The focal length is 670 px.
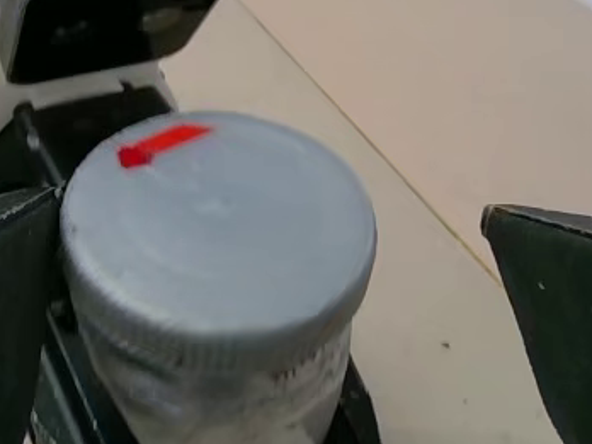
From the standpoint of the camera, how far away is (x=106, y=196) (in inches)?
3.83

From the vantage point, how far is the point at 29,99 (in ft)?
0.470

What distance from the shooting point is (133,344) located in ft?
0.285

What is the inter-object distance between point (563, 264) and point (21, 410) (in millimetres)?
67

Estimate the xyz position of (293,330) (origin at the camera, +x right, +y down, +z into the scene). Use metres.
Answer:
(0.000, 0.014, 0.087)

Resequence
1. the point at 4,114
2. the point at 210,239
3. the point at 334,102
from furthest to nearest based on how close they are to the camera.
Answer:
the point at 334,102
the point at 4,114
the point at 210,239

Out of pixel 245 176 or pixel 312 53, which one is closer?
pixel 245 176

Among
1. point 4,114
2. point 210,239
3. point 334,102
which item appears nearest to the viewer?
point 210,239

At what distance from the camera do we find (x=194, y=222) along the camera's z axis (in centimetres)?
9.4

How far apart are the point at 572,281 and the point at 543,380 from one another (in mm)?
16

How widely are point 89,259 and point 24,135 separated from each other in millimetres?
67

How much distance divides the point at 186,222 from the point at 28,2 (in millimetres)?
45

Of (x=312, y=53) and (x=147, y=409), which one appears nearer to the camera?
(x=147, y=409)

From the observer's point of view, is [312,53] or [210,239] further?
[312,53]

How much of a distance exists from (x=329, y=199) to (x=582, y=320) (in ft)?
0.118

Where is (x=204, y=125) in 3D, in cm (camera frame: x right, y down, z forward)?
(-1.5, -1.7, 11.3)

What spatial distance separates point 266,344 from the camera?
3.39 inches

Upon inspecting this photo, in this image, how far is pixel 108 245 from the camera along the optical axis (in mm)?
90

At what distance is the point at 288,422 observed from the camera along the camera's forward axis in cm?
10.2

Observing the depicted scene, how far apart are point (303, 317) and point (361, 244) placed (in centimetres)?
1.5

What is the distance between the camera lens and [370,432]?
5.28 inches

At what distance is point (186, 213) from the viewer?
95 millimetres

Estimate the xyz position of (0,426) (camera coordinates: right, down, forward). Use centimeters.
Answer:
(-3.2, 2.2, 7.1)
